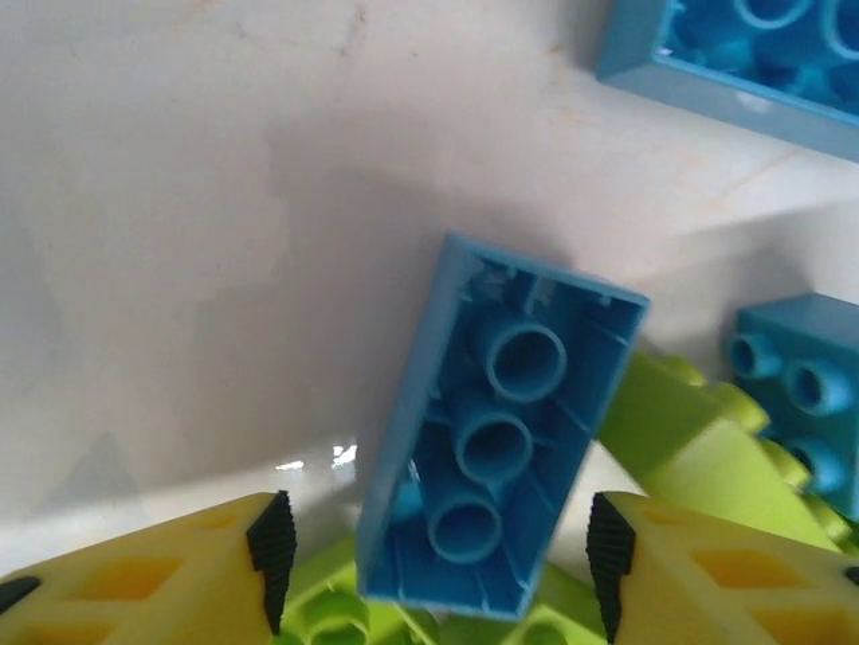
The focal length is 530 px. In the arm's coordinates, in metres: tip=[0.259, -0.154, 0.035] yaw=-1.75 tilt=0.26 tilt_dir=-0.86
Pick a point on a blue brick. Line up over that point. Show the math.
Blue brick: at (497, 444)
Where the gripper would land: (438, 518)
Offset right in the image: about 0.011 m
Offset up in the image: about 0.013 m
Image right, in the arm's axes = (cos(yaw), sin(yaw)) = (cos(-1.75), sin(-1.75)) = (-0.178, -0.984)
Image up, in the arm's axes = (-sin(yaw), cos(yaw)) = (0.984, -0.178)
Move = offset right * image right + offset up * image up = 0.011 * (-0.178, -0.984) + 0.013 * (0.984, -0.178) = (0.011, -0.013) m
Goal = tip + move = (0.259, -0.154) + (0.011, -0.013) = (0.270, -0.167) m
Distance to move = sqrt(0.011^2 + (-0.013)^2) = 0.017 m
Lined up already (within 0.02 m)? 0.017 < 0.02, so yes
